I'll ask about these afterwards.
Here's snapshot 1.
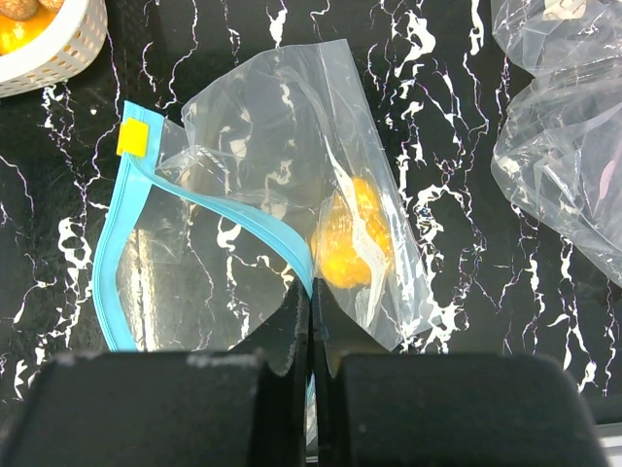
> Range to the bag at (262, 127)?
0.318m
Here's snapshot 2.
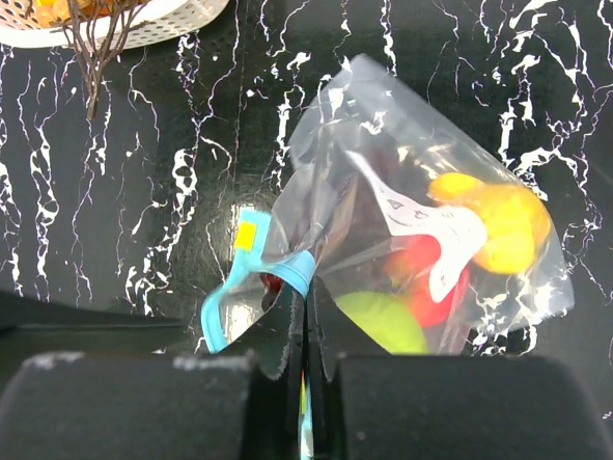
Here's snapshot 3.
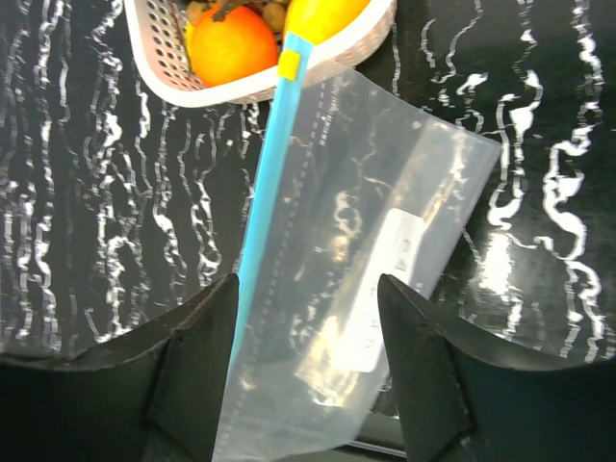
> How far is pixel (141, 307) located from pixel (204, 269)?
0.105m
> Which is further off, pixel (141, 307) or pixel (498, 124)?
Pixel (141, 307)
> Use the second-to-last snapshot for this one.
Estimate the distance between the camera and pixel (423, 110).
0.342m
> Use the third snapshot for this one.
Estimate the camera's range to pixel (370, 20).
0.247m
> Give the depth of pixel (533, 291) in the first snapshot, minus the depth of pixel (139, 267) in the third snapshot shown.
-0.083m
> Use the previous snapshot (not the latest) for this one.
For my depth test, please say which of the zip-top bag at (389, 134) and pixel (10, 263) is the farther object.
Pixel (10, 263)
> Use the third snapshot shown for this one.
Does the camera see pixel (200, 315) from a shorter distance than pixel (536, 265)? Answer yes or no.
Yes
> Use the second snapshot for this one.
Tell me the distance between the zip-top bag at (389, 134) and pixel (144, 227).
0.250m
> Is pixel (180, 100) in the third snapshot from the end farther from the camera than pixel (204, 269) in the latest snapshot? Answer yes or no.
No
